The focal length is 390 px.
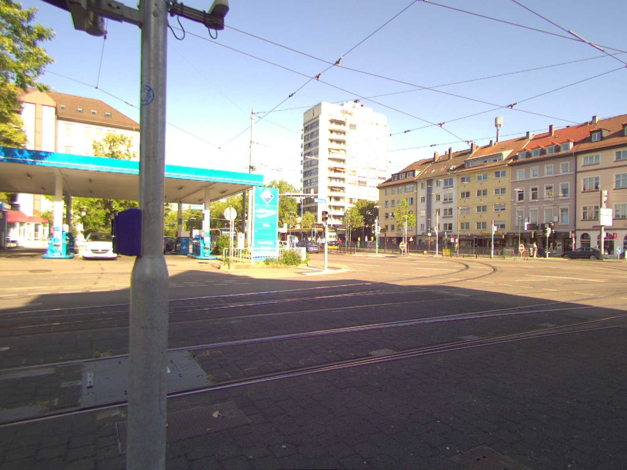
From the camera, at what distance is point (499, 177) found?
64624 millimetres

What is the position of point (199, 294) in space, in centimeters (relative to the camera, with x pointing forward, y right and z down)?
(918, -270, 137)

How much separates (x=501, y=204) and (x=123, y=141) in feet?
192

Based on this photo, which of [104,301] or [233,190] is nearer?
[104,301]

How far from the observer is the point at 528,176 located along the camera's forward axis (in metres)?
60.3

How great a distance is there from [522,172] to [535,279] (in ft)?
179

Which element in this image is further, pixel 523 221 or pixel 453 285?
pixel 523 221

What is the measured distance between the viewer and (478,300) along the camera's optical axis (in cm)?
863

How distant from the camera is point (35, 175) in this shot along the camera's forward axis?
919 inches

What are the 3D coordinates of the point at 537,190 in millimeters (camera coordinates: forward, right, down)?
(58957, 34423, -6473)

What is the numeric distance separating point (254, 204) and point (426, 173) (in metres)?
65.1

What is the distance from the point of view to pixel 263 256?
18.9 meters

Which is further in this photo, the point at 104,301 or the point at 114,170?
the point at 114,170

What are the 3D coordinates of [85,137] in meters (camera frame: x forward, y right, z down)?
(55.58, -32.54, -13.31)

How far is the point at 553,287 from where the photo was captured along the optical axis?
455 inches

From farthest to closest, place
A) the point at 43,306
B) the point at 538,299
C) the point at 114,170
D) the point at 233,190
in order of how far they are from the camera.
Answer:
the point at 233,190 > the point at 114,170 > the point at 538,299 > the point at 43,306

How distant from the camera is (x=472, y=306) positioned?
784 centimetres

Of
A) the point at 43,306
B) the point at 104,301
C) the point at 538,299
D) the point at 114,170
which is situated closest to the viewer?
the point at 43,306

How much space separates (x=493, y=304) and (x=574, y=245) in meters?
56.7

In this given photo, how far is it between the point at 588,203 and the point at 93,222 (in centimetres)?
6399

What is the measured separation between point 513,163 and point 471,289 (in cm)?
6047

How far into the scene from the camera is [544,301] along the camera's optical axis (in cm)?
885

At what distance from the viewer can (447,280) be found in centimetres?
1289
